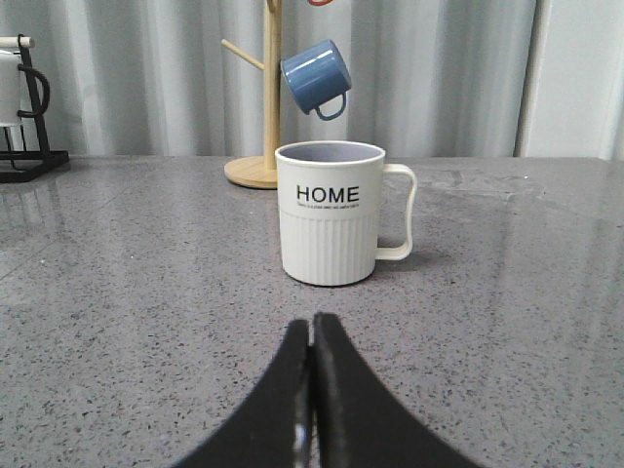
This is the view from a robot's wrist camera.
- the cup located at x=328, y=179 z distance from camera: 12.9 inches
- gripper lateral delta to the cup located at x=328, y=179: Right by 0.3 inches
